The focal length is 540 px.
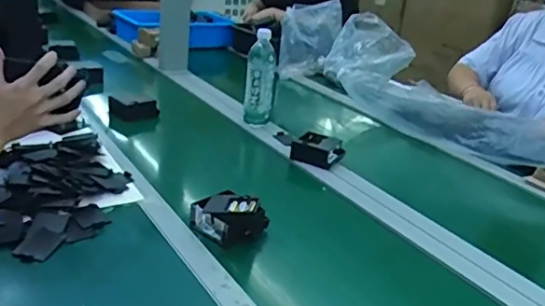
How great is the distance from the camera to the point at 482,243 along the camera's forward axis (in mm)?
1548

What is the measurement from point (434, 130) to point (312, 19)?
2.436 ft

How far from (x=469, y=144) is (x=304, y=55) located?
80.0 cm

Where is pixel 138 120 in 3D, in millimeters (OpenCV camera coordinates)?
(-329, -79, 1324)

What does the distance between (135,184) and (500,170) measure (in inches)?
31.29

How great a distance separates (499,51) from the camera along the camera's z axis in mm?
1698

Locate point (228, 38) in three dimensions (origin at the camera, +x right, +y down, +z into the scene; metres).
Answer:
(-0.171, -0.440, 2.077)

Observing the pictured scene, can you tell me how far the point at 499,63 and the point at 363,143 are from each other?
1.830 ft

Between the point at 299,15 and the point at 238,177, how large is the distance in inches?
31.14

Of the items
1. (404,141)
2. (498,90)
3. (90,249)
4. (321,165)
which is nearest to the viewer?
(90,249)

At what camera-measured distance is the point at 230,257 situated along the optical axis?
2.576 ft

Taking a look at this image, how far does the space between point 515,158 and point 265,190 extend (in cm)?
55.8

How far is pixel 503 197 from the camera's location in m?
1.452

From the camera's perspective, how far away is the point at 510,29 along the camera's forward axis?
5.653 ft

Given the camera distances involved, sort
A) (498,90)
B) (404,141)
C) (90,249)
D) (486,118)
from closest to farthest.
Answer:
(90,249)
(486,118)
(404,141)
(498,90)

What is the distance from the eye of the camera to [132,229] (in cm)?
79.5

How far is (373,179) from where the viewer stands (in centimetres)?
153.1

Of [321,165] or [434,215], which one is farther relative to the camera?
[434,215]

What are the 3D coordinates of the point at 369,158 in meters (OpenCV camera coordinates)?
(0.267, 0.014, 1.493)

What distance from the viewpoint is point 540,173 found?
115.4 cm

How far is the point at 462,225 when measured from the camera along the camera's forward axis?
1.546 m

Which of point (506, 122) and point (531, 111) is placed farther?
point (531, 111)
